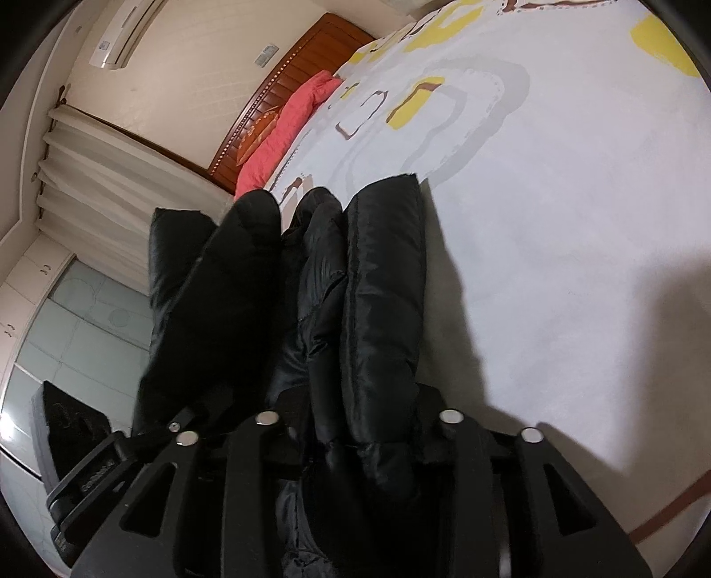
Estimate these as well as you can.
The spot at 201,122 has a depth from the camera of 128.0 cm.
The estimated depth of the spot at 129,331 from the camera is 166.6 cm.
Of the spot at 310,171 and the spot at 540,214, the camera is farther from the spot at 310,171.
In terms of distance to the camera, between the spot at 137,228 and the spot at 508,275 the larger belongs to the spot at 137,228.
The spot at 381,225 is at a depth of 13.3 cm.
